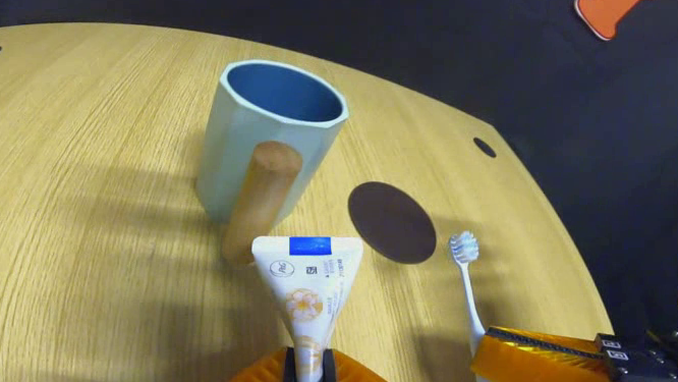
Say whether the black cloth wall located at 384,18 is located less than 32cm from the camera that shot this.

no

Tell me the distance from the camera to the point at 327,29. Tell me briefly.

Close to 47.6cm.

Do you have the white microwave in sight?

no

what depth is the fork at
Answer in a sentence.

The camera can't see the fork from here.

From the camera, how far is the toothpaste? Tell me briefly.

13.2cm, roughly.

